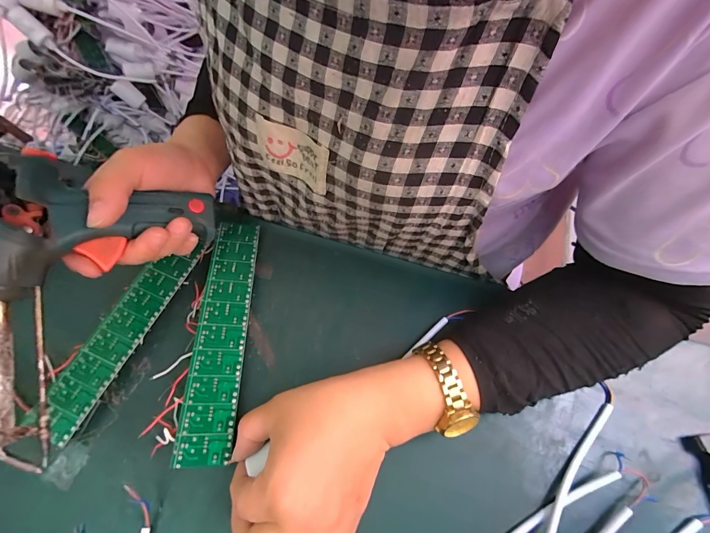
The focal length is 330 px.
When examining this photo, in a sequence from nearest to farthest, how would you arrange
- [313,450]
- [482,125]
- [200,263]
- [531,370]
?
[482,125]
[313,450]
[531,370]
[200,263]

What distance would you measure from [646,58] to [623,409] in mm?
246

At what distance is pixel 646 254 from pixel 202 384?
31.1cm

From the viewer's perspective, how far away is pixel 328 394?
0.677 feet

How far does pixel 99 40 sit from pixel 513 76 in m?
0.70

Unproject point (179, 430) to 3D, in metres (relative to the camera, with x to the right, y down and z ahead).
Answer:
(-0.124, 0.116, 0.234)

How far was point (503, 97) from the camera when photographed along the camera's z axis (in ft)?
0.51

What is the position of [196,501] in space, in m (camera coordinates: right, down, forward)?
(-0.111, 0.166, 0.233)

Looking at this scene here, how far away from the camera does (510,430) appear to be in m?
0.25

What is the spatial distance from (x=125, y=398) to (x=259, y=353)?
0.11 meters

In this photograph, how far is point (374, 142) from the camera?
0.18m

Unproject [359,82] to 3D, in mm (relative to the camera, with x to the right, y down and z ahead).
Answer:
(2, -98, 176)

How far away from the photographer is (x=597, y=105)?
0.484ft

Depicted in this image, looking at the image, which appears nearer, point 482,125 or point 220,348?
point 482,125

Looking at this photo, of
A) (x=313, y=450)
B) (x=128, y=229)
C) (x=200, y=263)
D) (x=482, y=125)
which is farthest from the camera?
(x=200, y=263)

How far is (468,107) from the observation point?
0.16m

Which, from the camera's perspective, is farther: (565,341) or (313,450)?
(565,341)

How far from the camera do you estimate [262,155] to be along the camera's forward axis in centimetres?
24.3

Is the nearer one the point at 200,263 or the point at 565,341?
the point at 565,341

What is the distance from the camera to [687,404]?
26.2cm

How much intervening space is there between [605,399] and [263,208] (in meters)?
0.34

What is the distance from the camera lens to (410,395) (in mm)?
206

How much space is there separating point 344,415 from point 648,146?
0.21 metres
